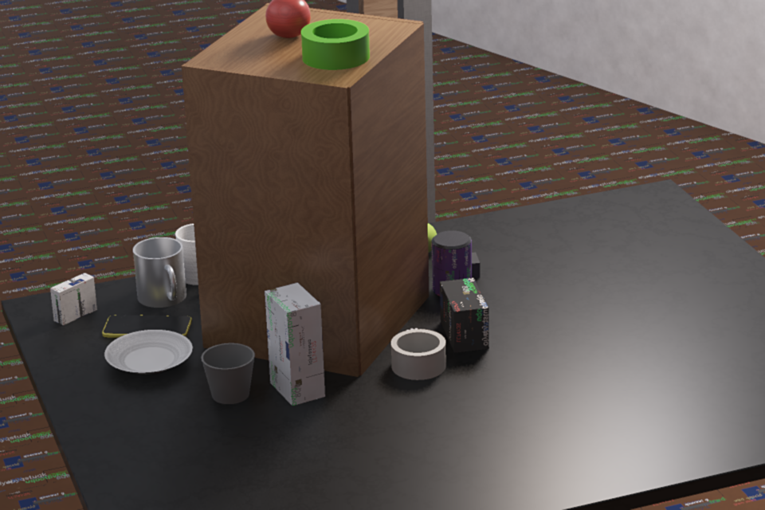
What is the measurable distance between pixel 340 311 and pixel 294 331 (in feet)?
0.412

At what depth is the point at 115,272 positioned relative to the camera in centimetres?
549.9

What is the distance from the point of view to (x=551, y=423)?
11.179ft

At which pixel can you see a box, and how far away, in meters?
[295,343], 3.434 meters

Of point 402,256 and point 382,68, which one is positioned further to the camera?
point 402,256

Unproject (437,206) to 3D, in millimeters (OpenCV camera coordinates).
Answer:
(155, -137, 5811)

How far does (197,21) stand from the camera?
7242 millimetres

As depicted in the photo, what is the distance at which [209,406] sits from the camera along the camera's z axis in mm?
3490

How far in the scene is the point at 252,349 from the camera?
363.1 cm

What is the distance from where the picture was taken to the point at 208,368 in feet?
11.362

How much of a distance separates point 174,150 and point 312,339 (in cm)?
286.3

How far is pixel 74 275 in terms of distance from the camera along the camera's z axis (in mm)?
5489

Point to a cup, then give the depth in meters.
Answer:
[229,371], 3.451 meters

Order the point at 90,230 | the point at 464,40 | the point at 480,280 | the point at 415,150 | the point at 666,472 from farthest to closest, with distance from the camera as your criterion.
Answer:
the point at 464,40 > the point at 90,230 > the point at 480,280 > the point at 415,150 > the point at 666,472

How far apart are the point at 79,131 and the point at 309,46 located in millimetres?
3093

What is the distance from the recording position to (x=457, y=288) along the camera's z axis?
3673 millimetres

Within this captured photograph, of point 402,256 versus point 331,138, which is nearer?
point 331,138

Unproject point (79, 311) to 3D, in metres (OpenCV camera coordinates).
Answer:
(-0.560, 0.104, 3.783)

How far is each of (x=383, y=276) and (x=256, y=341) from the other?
0.833 feet
